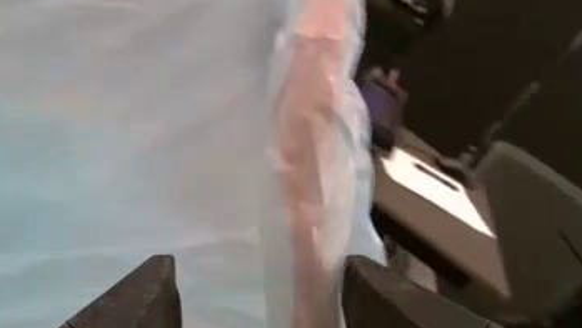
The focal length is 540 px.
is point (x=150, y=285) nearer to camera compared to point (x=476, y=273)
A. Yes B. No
A
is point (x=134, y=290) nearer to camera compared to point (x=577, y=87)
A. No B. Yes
B
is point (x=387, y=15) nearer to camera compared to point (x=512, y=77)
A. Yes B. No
A
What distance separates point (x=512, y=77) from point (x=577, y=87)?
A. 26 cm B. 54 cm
A
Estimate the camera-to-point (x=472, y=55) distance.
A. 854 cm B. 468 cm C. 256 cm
C
